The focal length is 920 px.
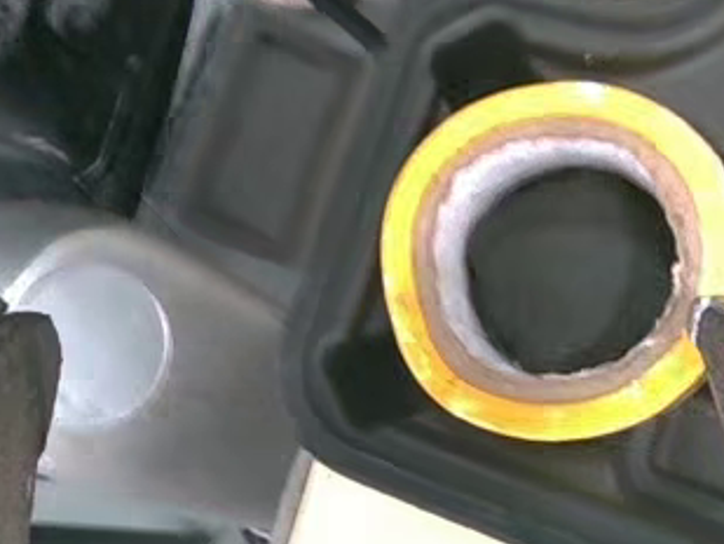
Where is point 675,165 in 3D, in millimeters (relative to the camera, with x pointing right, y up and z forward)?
(41, 14, 124)

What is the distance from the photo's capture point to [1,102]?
26.6cm

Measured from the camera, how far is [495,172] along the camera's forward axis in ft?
0.443

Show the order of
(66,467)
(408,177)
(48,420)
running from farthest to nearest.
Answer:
1. (66,467)
2. (408,177)
3. (48,420)

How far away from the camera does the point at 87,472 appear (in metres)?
0.276

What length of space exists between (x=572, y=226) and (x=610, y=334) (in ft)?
0.054

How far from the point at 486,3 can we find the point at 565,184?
3.0cm

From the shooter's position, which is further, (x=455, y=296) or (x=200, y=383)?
(x=200, y=383)

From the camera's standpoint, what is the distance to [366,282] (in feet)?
0.461

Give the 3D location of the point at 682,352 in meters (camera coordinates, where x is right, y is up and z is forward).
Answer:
(0.041, -0.010, 0.123)

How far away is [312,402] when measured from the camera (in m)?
0.140

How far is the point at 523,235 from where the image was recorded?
14.1cm

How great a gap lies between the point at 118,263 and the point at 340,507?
0.142m

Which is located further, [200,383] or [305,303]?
[200,383]

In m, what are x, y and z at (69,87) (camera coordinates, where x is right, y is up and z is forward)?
(-0.089, 0.056, 0.277)

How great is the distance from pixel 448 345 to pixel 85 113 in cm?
19.4

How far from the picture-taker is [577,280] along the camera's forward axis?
13.8 centimetres

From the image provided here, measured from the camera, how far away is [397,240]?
0.433ft

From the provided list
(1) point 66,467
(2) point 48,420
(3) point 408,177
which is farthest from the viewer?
(1) point 66,467

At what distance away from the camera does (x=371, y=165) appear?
0.142 meters

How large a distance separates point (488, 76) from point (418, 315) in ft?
0.135
